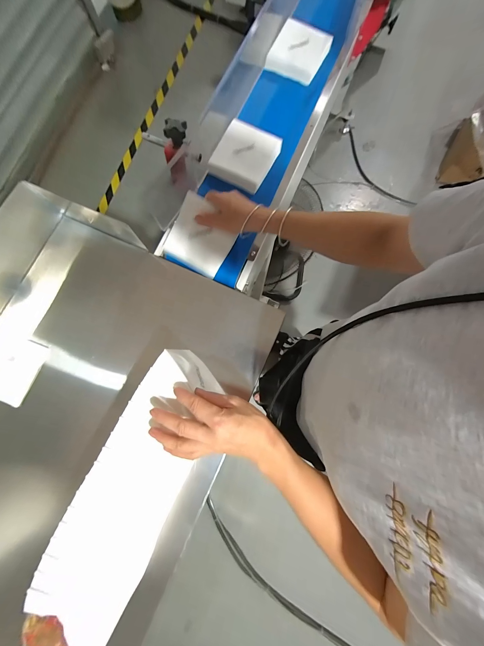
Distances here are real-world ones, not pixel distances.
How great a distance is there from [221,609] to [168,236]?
1.71 metres

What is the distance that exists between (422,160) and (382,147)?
9.71 inches

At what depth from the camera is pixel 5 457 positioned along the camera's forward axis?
1.828 ft

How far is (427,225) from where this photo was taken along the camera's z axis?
24.0cm

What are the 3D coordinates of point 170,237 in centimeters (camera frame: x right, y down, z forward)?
(-13.8, -16.7, 47.6)

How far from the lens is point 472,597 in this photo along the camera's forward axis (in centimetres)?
13.7

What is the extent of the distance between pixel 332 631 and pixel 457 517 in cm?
162.7

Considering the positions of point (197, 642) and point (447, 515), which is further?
point (197, 642)

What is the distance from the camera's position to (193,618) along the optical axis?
114.6 cm

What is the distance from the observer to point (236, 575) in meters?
1.26

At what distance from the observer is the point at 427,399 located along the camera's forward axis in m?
0.17

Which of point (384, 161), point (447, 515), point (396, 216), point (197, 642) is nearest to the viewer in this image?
point (447, 515)

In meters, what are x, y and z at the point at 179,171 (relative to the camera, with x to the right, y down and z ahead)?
(-0.117, -0.283, 0.460)

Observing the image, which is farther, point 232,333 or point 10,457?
point 10,457

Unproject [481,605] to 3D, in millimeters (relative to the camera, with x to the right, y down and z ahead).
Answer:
(130, 154, 133)

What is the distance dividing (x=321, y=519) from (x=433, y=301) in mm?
273

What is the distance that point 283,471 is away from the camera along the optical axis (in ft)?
1.00

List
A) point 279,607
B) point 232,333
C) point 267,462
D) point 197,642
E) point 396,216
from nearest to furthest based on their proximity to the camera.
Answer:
1. point 267,462
2. point 396,216
3. point 232,333
4. point 197,642
5. point 279,607

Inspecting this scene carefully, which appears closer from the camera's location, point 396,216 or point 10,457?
point 396,216

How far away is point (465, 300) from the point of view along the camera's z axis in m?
0.17

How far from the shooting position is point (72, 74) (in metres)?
1.55

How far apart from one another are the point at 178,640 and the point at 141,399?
153.1cm

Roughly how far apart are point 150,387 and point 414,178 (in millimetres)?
1965
